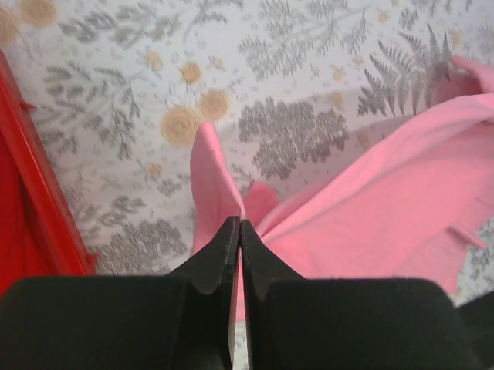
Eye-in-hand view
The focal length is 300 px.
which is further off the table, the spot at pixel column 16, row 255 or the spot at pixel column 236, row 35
It's the spot at pixel column 16, row 255.

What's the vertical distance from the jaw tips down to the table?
I'd estimate 17.5 cm.

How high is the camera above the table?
The camera is at 31.8 cm.

